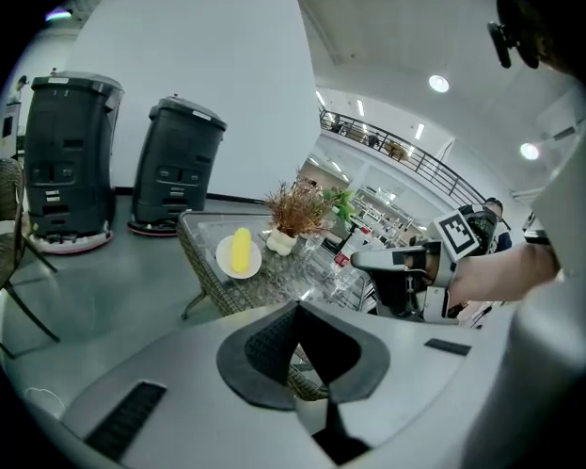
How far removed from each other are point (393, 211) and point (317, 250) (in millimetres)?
4813

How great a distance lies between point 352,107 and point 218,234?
20.924 ft

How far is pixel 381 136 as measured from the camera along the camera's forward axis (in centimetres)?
388.0

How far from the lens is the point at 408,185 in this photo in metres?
3.67

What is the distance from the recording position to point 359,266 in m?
0.19

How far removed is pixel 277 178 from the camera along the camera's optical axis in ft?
9.39

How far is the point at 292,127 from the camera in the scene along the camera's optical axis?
231.1 cm

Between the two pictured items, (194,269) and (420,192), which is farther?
(420,192)

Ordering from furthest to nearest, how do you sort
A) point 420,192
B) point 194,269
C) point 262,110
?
1. point 420,192
2. point 262,110
3. point 194,269

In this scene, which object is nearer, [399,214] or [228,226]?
[228,226]

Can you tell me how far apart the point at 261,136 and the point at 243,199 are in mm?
1129

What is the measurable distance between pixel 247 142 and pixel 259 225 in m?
1.92

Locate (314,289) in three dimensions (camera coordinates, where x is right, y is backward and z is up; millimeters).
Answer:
(72, -455, -185)

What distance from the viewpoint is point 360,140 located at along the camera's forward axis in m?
4.33

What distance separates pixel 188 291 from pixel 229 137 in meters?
1.89

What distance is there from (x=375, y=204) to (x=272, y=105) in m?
4.32

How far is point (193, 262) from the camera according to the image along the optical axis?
0.33 meters

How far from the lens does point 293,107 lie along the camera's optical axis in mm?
2018

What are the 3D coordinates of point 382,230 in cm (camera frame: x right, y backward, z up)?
(292.5, -419.9, 13.7)

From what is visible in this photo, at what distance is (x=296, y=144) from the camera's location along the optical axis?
8.755 ft

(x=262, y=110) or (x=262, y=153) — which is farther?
(x=262, y=153)

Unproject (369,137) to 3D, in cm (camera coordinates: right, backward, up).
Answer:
(270.7, -412.5, 345.0)

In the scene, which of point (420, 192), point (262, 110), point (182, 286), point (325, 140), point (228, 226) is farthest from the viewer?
point (325, 140)
